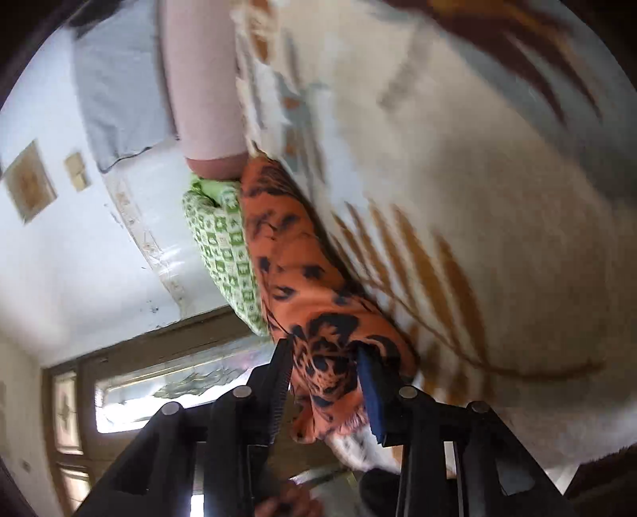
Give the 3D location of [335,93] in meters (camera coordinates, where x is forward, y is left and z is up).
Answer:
(0.093, -0.006, 0.090)

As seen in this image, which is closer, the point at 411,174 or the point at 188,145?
the point at 411,174

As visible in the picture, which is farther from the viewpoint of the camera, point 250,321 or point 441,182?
point 250,321

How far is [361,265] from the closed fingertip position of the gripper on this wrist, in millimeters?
49

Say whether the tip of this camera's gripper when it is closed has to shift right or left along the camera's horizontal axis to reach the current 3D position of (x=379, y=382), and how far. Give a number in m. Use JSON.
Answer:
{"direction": "right", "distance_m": 0.020}

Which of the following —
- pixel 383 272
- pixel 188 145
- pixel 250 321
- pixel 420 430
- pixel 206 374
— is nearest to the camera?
pixel 420 430

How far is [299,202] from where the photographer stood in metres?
0.195

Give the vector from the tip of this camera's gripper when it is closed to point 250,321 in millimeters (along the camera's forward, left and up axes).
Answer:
(632, 234, -99)

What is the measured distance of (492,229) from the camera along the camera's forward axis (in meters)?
0.050

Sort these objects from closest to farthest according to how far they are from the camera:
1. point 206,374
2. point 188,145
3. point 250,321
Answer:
point 188,145 < point 250,321 < point 206,374

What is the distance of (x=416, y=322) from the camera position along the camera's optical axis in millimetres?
101

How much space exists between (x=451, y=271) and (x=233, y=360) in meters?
1.258

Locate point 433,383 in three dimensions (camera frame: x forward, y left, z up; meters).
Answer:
(0.098, -0.052, -0.049)

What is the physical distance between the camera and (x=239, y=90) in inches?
15.20

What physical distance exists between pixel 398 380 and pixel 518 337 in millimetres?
49

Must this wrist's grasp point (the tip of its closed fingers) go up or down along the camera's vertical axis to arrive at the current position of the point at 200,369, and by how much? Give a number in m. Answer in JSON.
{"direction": "down", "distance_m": 0.430}

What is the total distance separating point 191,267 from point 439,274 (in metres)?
1.284

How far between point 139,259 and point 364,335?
4.084 ft

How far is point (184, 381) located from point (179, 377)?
0.136 feet

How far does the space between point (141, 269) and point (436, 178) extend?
1.326m

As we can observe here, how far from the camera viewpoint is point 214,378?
3.529 feet

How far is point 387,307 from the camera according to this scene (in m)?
0.123

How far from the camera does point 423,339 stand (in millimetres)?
98

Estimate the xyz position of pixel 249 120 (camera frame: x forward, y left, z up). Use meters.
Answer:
(0.372, 0.136, 0.298)

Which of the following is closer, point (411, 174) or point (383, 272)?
point (411, 174)

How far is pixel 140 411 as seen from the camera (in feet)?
3.039

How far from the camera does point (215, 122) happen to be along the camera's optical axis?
0.479 m
